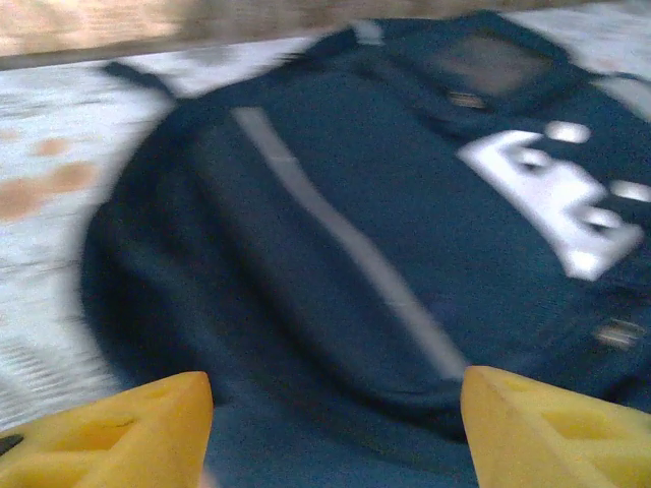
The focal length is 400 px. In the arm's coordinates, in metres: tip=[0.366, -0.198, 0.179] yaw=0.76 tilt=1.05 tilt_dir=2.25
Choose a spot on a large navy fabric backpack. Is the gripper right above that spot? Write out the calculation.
Large navy fabric backpack: pixel (410, 205)
Going straight down, the gripper lands at: (306, 446)
Gap right in the picture: about 0.062 m
Gap up in the picture: about 0.138 m
Picture right, in the arm's axes = (cos(yaw), sin(yaw)) = (cos(0.76), sin(0.76)) = (0.725, 0.689)
Picture up, in the arm's axes = (-sin(yaw), cos(yaw)) = (-0.689, 0.725)
Move = gap right * picture right + gap up * picture up = 0.062 * (0.725, 0.689) + 0.138 * (-0.689, 0.725) = (-0.050, 0.143) m
Target = tip + move = (0.366, -0.198) + (-0.050, 0.143) = (0.316, -0.055) m
Distance to move = sqrt((-0.050)^2 + 0.143^2) = 0.151 m
Lined up (within 0.02 m)? 0.151 >= 0.02, so no
